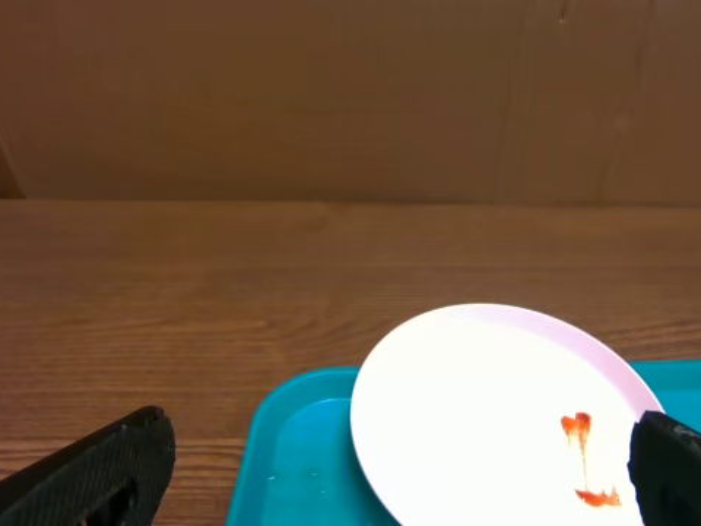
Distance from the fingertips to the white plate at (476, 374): 240 mm.
